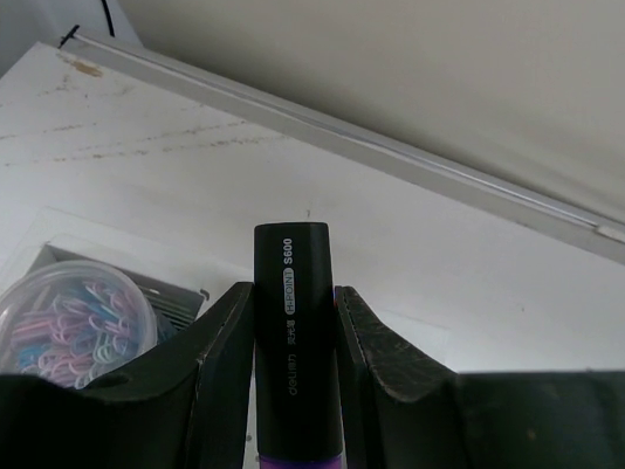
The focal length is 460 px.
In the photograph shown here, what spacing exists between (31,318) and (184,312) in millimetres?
59

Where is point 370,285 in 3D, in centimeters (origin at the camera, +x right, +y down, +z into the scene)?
(4.3, 3.8, 33.9)

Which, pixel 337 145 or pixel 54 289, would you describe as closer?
pixel 54 289

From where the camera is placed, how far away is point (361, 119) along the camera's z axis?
0.430 metres

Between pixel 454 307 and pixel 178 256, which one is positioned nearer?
pixel 178 256

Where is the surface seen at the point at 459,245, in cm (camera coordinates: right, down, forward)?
(11.6, 0.8, 36.0)

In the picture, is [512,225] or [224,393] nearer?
[224,393]

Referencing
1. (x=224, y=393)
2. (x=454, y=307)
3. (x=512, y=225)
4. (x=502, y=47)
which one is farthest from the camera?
(x=512, y=225)

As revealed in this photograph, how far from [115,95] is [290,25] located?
164mm

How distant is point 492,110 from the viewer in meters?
0.351

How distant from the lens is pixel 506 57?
1.005 ft

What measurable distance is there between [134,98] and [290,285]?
0.332 meters

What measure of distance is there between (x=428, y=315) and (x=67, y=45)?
1.362 feet

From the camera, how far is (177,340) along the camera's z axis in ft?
0.315

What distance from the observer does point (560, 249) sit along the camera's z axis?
365mm

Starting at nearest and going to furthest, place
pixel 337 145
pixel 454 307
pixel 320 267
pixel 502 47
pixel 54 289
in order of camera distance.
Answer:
pixel 320 267, pixel 54 289, pixel 502 47, pixel 454 307, pixel 337 145

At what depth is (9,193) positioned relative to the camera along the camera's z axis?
1.148 ft

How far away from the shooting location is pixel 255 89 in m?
0.435

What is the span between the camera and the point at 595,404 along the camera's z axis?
0.033 m

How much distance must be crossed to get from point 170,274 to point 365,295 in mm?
174

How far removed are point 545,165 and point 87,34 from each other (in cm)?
44.7

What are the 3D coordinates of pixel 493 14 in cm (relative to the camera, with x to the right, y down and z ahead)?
(11.2, -13.7, 28.5)

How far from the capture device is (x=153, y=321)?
0.176 metres
